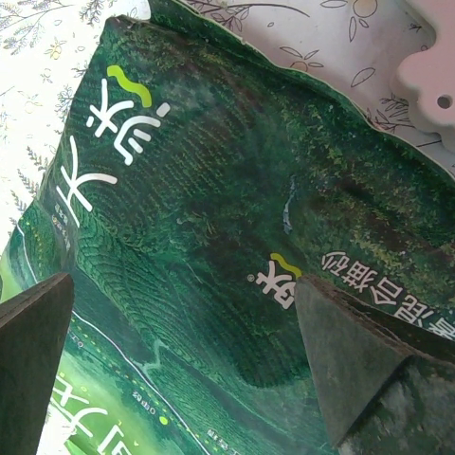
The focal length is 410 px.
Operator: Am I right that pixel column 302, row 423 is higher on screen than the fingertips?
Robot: no
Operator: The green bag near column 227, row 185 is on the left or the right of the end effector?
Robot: right
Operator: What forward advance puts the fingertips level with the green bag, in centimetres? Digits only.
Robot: 3.4
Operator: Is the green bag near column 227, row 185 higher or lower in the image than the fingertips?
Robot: higher
